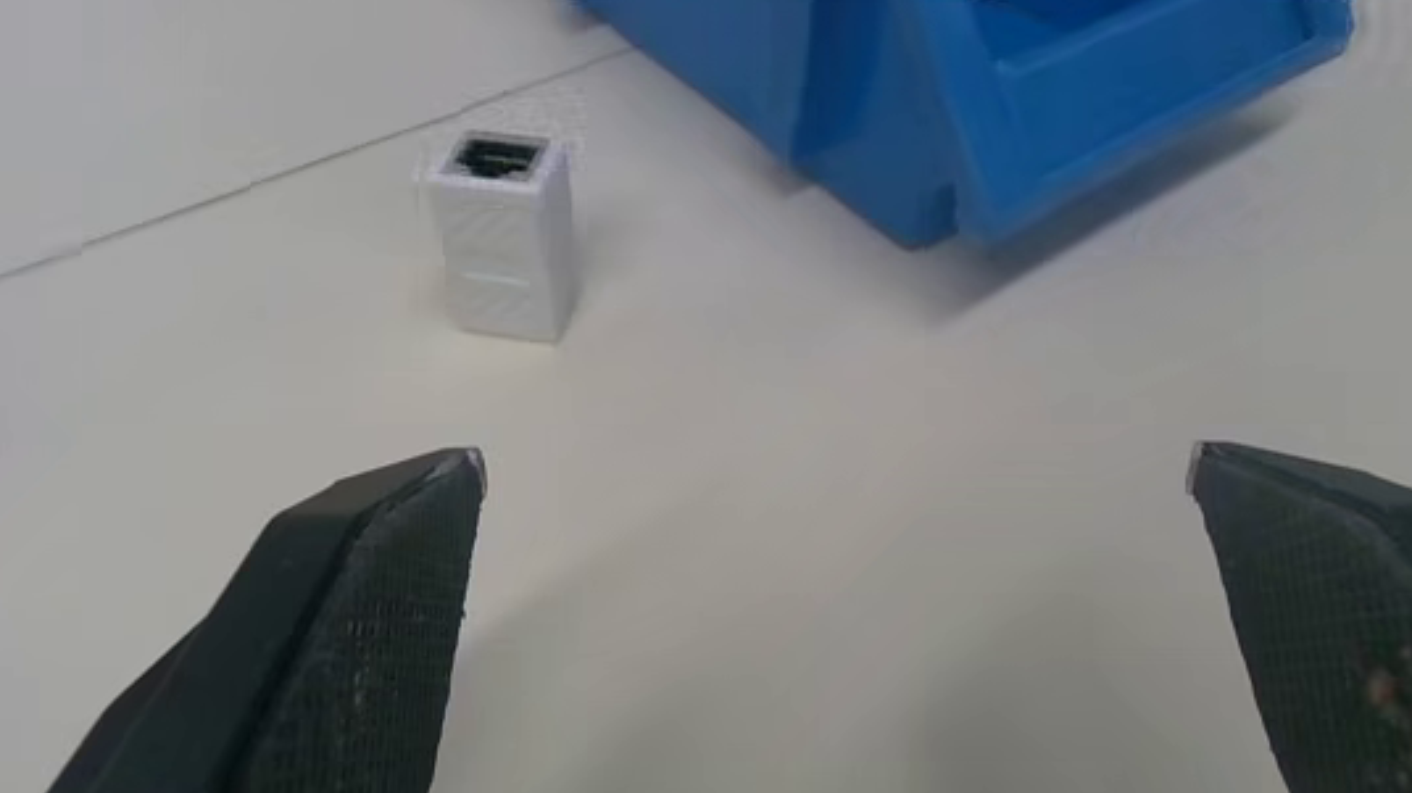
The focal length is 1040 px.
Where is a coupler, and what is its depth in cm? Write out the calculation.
Location: (501, 235)
Edge pixels: (494, 131), (505, 337)
Apparent span = sqrt((505 - 494)^2 + (337 - 131)^2) = 206 px
Physical span ≈ 3.8 cm
Depth = focal length * physical span / apparent span = 1040 * 3.8 / 206 = 19.2 cm
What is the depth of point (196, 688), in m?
0.061
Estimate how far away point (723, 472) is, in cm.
17.5
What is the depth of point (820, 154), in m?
0.217
